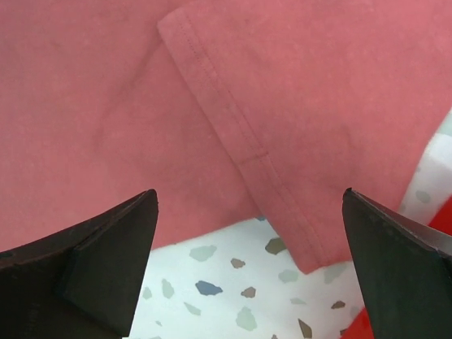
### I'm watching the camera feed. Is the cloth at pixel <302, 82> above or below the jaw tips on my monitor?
above

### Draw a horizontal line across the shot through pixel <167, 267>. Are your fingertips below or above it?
above

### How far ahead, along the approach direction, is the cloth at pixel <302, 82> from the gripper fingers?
85 millimetres

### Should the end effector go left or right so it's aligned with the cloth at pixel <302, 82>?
right

